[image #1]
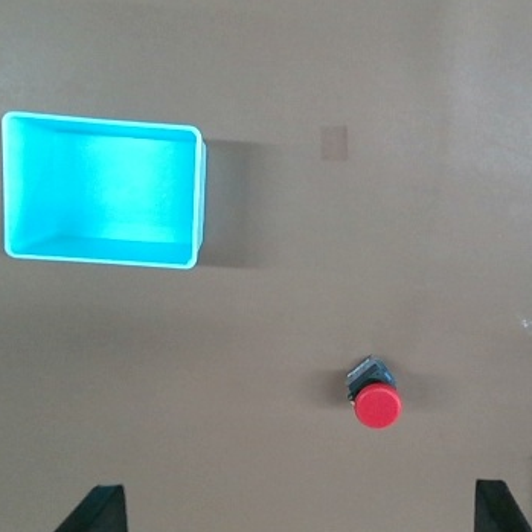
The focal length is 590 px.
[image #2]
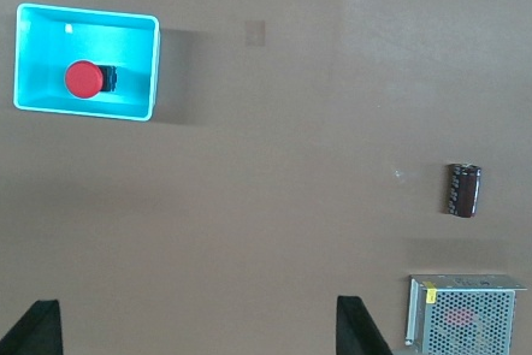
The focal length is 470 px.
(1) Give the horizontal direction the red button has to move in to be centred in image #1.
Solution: left
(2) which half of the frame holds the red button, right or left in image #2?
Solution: left
